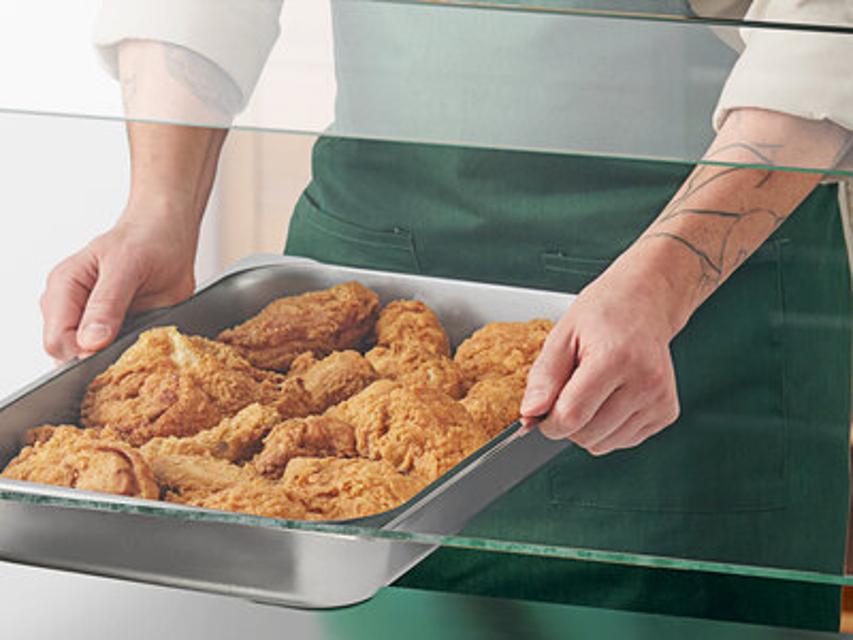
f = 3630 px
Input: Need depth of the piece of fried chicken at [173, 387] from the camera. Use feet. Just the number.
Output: 6.9
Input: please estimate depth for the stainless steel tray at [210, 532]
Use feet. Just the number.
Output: 7.3
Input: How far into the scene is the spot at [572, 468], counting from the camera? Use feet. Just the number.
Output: 6.5
